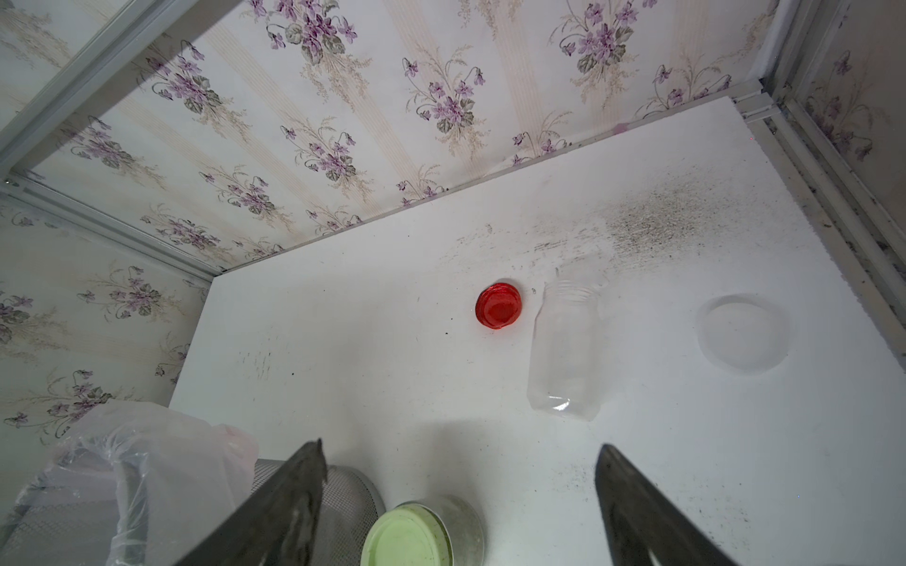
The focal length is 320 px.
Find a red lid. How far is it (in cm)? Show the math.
Pixel: (499, 305)
Opposite edges: (475, 314), (520, 296)
Span in the image = √((520 - 475)² + (314 - 296)²) = 48 px
Physical span ≈ 6.6 cm
Depth = focal length × physical span / span in the image = 320 × 6.6 / 48 = 44.0 cm
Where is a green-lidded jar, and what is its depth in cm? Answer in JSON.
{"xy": [416, 534], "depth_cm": 27.7}
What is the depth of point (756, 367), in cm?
30.9
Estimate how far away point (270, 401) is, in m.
0.56
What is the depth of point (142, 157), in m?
0.56
